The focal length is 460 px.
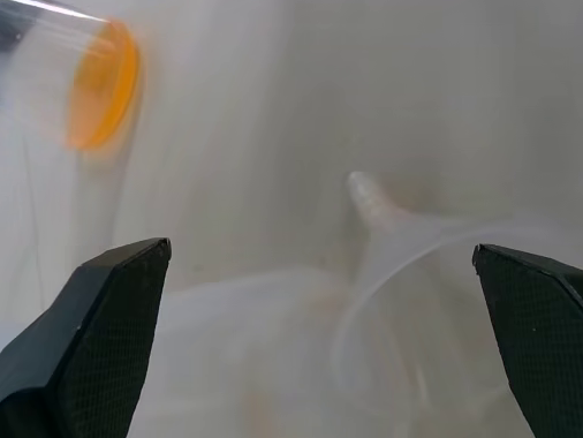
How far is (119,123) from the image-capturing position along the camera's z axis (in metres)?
0.319

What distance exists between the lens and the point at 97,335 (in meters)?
0.065

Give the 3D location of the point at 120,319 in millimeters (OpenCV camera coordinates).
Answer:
(-27, 16, 72)

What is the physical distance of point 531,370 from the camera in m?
0.078

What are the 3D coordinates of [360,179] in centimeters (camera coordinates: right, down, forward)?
(2.6, -1.5, 17.1)

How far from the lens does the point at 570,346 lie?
0.068 metres

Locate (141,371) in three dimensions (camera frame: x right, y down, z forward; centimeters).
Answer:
(-2.8, 2.8, 8.2)

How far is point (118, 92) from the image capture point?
0.307m

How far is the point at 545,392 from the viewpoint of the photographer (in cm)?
7.4

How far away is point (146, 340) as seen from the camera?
8.5cm

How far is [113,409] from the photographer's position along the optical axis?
0.228ft

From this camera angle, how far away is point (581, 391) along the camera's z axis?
0.066m
